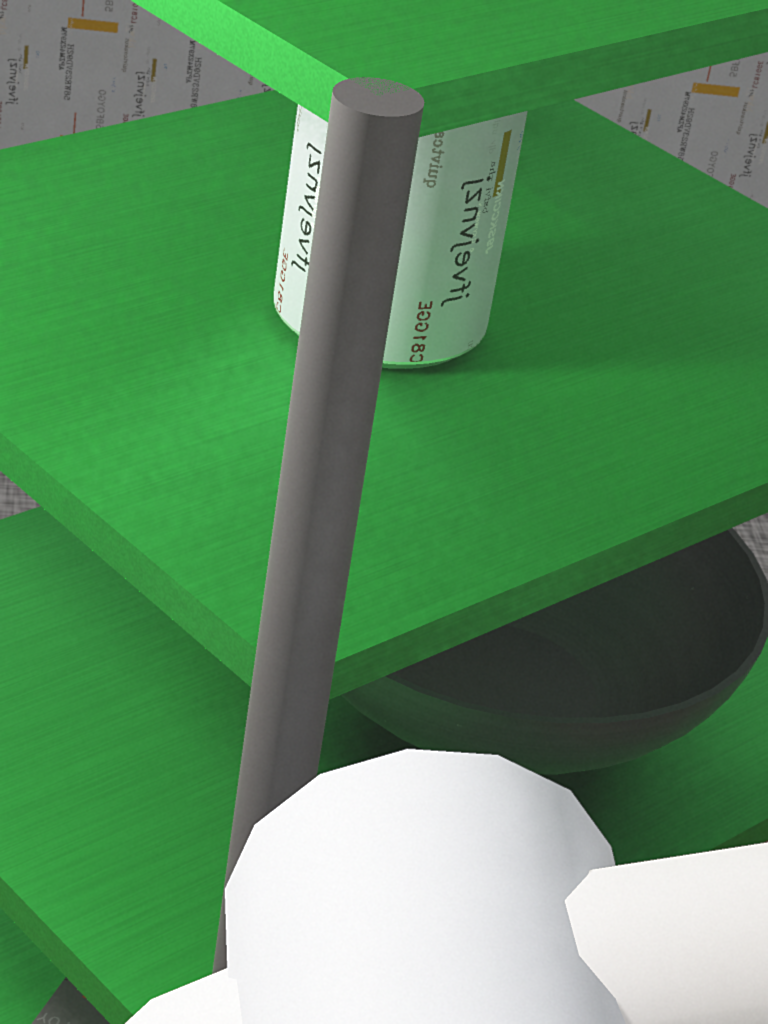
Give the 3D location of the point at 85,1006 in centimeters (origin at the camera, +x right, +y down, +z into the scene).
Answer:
(-12.2, 20.1, 96.3)

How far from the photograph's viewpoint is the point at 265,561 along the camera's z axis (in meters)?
0.684

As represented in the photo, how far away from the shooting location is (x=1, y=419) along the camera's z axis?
0.727m

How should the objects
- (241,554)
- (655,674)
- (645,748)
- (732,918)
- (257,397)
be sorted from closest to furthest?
(732,918)
(241,554)
(257,397)
(645,748)
(655,674)

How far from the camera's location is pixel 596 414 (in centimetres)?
78.0

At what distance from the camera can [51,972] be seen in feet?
3.304

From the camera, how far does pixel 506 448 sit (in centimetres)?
75.4

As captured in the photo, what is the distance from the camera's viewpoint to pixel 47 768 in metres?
0.855

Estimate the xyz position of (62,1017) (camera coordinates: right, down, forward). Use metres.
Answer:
(-0.130, 0.204, 0.956)

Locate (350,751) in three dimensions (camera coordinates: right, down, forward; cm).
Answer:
(-1.3, 9.0, 88.7)

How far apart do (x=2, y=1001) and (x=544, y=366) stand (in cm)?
38.1

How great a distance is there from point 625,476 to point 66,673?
26.0 cm

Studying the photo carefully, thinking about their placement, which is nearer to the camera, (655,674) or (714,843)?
(714,843)

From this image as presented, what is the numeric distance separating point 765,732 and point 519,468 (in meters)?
0.239

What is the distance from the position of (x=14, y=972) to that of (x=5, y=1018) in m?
0.027

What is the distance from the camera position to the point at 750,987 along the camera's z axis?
1.767 ft

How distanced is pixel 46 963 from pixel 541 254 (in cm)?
37.9

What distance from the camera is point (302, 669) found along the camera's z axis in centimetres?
62.4

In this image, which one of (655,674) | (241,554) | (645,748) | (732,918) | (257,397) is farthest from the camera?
(655,674)

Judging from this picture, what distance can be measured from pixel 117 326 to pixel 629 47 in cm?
24.6

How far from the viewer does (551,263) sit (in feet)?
2.845
